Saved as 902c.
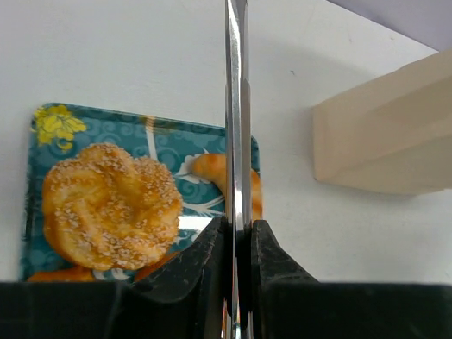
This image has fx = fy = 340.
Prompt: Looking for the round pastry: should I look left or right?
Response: Left

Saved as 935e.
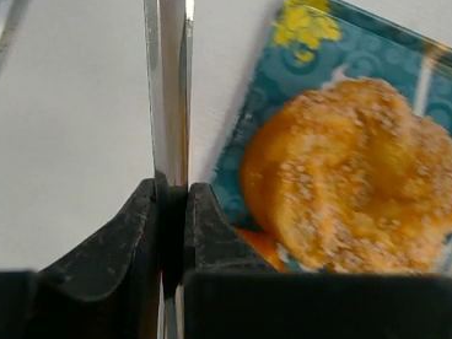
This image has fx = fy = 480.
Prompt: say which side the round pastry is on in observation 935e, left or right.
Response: Right

